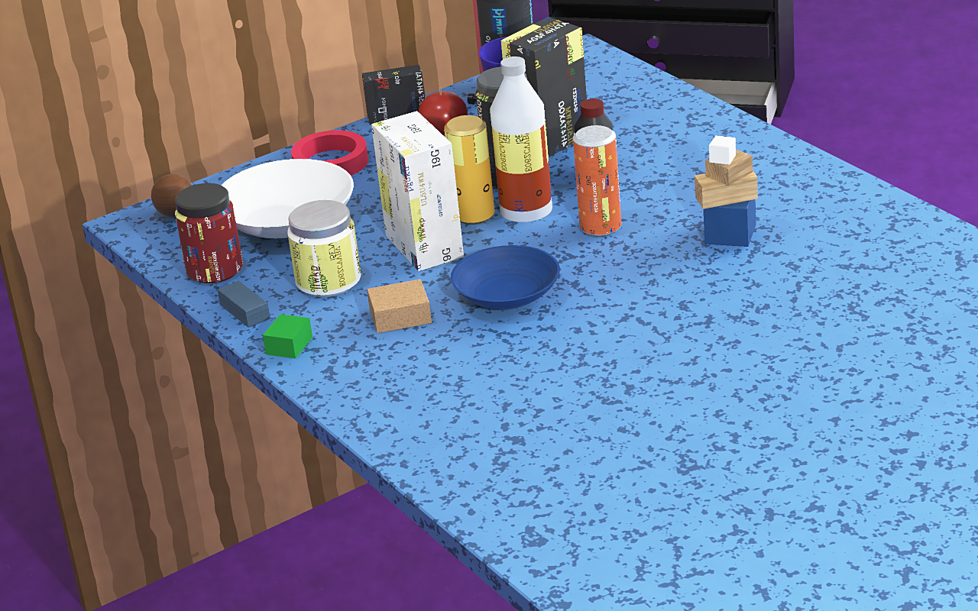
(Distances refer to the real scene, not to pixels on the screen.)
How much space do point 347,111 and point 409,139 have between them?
845 mm

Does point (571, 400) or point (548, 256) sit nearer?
point (571, 400)

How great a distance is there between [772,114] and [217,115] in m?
1.83

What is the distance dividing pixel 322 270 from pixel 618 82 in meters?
0.67

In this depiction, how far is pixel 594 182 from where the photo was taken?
2716 mm

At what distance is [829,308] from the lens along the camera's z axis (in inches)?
101.11

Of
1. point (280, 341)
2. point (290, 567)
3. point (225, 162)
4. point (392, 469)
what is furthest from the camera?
point (290, 567)

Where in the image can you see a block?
(287, 336)

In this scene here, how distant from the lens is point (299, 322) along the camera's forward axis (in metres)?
2.60

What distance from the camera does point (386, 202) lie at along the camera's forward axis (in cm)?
276.2

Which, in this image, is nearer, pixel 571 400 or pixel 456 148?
pixel 571 400

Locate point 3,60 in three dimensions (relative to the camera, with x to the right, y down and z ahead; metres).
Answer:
(-0.692, -0.349, 3.128)

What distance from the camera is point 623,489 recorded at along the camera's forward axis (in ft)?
7.55

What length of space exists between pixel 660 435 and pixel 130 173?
4.068 feet

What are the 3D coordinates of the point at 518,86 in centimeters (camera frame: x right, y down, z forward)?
(3.7, -27.3, 273.1)

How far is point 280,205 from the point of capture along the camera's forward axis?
289.7cm

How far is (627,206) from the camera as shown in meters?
2.82

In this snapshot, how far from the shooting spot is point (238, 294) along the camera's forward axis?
267.1 cm
